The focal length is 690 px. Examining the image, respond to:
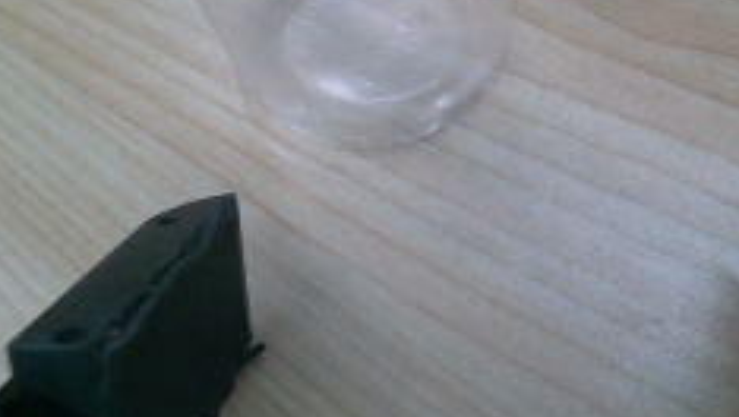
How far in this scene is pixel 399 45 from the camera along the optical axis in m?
0.10

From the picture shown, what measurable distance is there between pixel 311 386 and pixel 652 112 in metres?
0.07

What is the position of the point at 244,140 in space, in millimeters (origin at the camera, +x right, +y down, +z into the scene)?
(-21, -12, 122)

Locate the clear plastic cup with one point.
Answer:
(371, 39)

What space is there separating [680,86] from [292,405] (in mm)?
85

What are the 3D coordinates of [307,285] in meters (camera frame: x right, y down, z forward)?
(-0.009, 0.012, 0.108)

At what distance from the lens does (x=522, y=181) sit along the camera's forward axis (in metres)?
0.11

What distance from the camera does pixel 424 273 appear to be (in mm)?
107

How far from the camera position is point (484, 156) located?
0.377 ft

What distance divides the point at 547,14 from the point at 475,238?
0.05m

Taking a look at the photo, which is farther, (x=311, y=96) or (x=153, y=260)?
(x=311, y=96)

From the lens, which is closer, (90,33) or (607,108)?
(607,108)

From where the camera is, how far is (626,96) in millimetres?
117

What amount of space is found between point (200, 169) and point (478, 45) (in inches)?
2.00

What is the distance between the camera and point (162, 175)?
120 millimetres

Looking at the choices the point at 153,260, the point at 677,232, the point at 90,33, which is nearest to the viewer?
the point at 153,260

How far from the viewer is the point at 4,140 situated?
12.7 centimetres

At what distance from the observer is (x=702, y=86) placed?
11.6 centimetres
